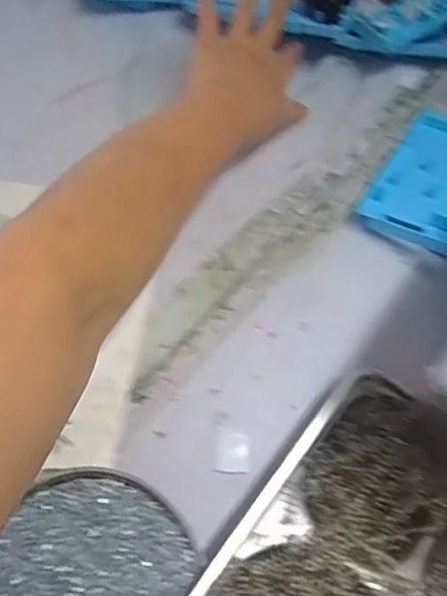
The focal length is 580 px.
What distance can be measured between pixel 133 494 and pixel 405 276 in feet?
0.861

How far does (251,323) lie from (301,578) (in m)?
0.177

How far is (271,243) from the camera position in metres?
0.467

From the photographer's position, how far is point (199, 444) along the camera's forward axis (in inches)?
15.38

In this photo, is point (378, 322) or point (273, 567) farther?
point (378, 322)

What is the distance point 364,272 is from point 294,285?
5.7 centimetres

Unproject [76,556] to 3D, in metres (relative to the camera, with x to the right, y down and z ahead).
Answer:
(-0.085, 0.149, 0.341)

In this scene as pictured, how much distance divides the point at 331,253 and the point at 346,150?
0.110 metres

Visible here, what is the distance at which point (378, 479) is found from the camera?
351mm

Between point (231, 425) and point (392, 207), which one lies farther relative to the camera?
point (392, 207)

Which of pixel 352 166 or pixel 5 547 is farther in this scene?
pixel 352 166

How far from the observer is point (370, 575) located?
0.319 m

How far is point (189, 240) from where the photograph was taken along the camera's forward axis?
0.450 meters

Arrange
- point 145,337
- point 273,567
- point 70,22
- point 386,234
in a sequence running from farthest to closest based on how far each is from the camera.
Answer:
point 70,22 → point 386,234 → point 145,337 → point 273,567

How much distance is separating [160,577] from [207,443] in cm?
8.6

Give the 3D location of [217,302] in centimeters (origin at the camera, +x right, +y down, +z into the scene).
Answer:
(-0.5, 0.3, 43.7)

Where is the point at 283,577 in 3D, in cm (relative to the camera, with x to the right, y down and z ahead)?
(3.0, 14.5, 31.7)

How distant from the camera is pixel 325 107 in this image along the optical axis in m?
0.537

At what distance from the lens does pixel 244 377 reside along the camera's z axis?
1.374 ft

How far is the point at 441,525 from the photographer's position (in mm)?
348

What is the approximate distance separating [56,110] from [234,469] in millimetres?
365

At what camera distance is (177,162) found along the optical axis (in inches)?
12.70

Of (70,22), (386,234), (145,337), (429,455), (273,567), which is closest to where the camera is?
(273,567)
